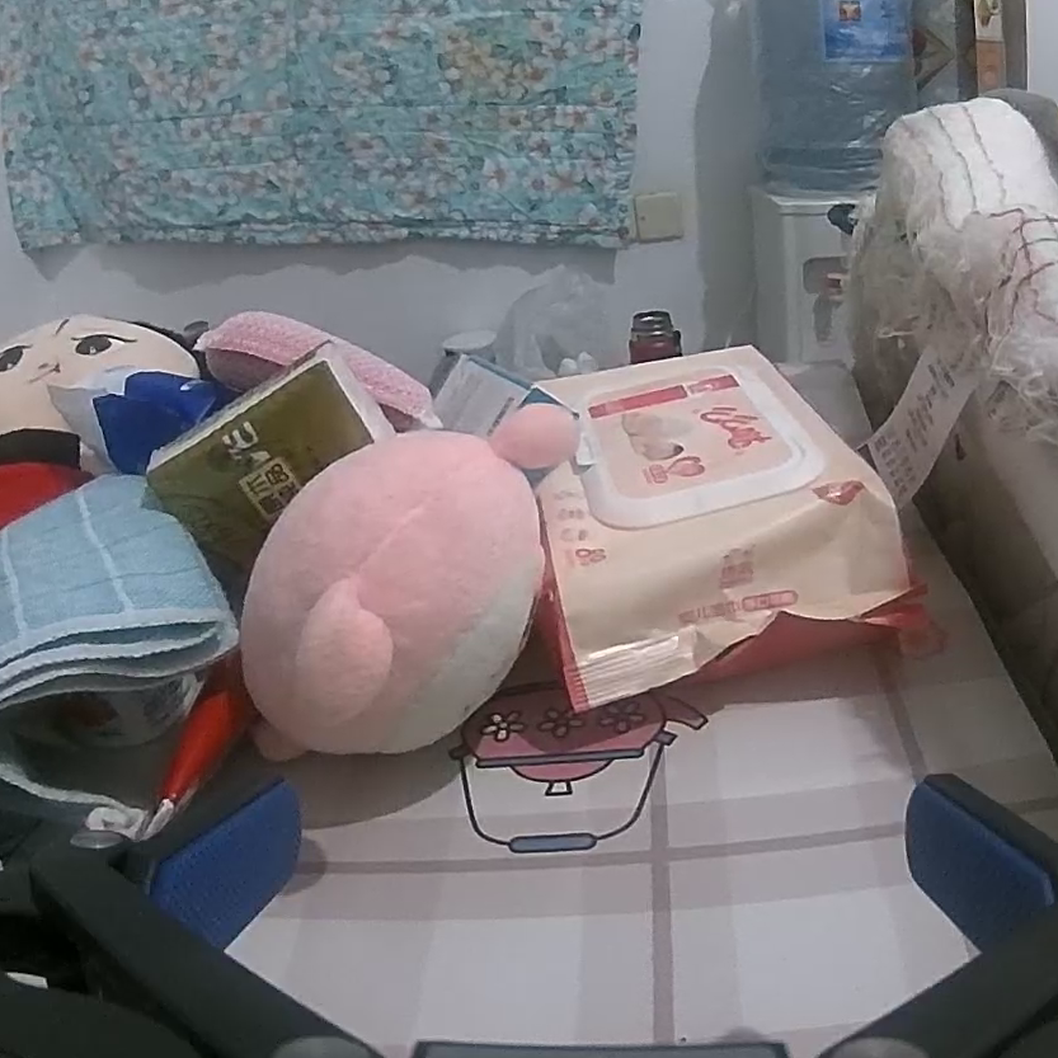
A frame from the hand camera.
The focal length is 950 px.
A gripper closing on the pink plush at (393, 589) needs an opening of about 8.3 cm.
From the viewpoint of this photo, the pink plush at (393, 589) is 25.6 cm away.
